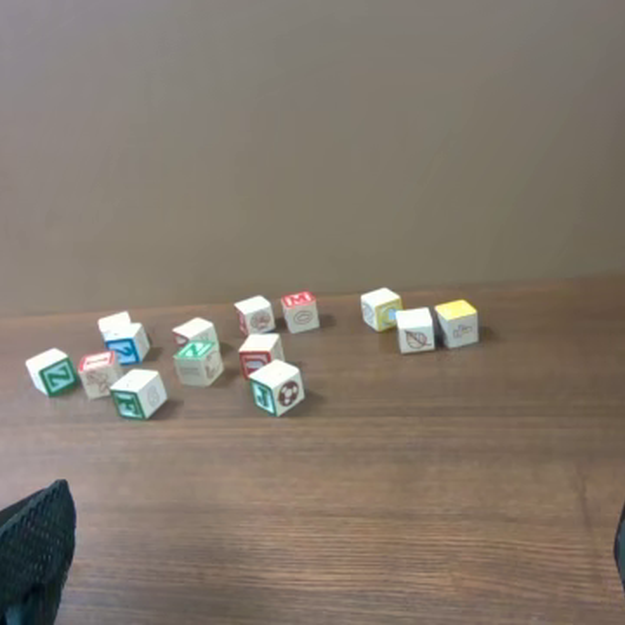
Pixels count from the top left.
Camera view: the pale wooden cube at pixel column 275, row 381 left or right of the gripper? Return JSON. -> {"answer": "left"}
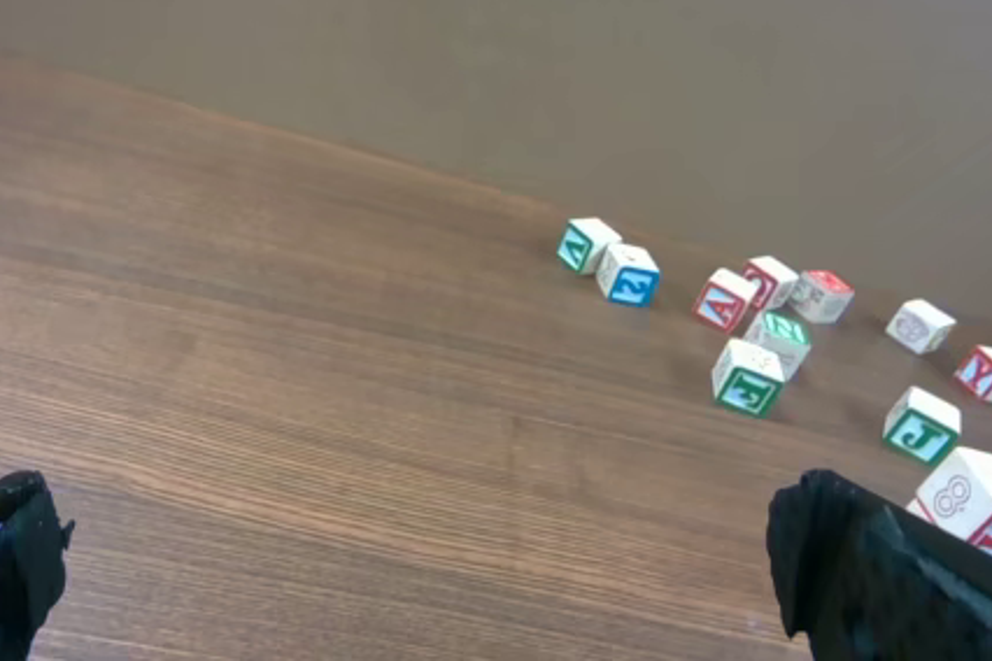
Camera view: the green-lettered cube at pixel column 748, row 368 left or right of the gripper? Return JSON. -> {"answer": "right"}
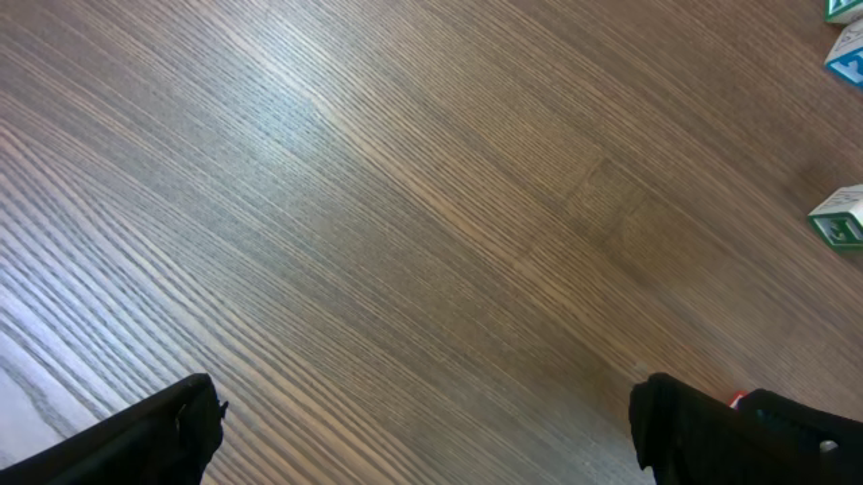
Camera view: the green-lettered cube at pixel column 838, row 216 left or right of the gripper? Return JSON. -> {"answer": "right"}
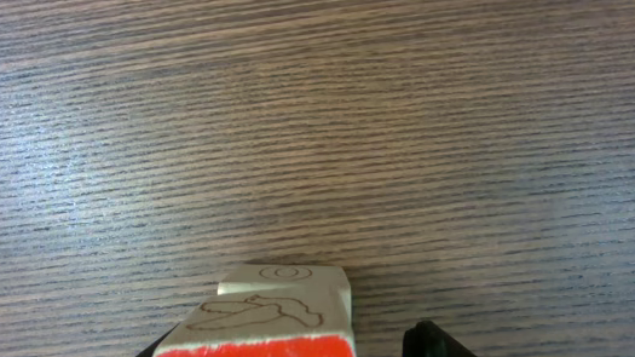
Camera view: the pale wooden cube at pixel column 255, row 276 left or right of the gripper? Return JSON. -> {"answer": "left"}
